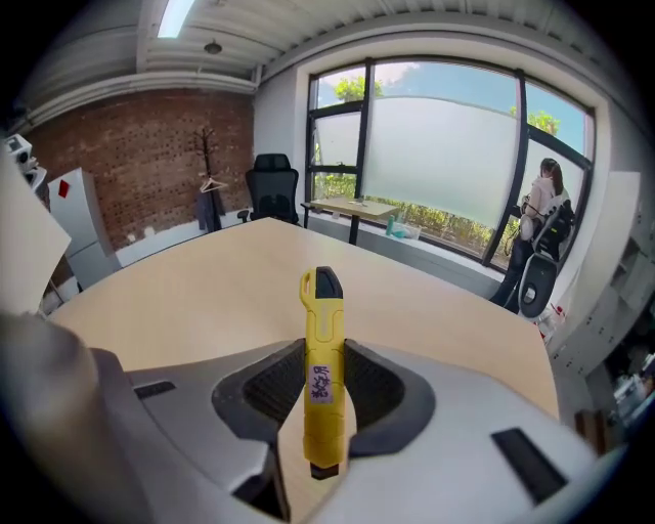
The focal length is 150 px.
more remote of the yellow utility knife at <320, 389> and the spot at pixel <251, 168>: the spot at pixel <251, 168>
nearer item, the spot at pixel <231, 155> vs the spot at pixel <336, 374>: the spot at pixel <336, 374>
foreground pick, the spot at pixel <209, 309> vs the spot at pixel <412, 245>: the spot at pixel <209, 309>
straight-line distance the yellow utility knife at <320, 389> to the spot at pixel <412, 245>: 1844 mm
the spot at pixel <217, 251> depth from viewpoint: 402 mm
